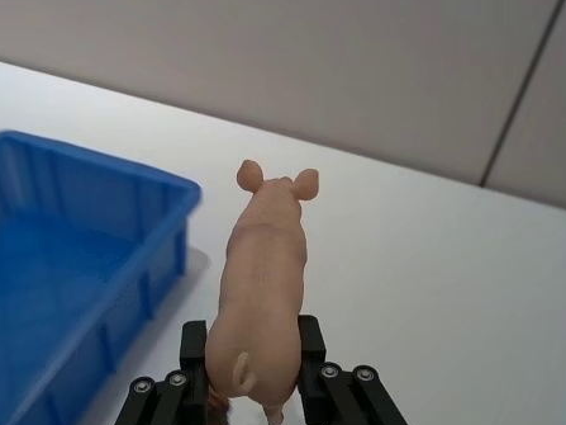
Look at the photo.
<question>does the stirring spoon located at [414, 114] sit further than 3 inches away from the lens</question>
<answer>not visible</answer>
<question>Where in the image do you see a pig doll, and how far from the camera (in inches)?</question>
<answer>[266, 274], 6.6 inches</answer>
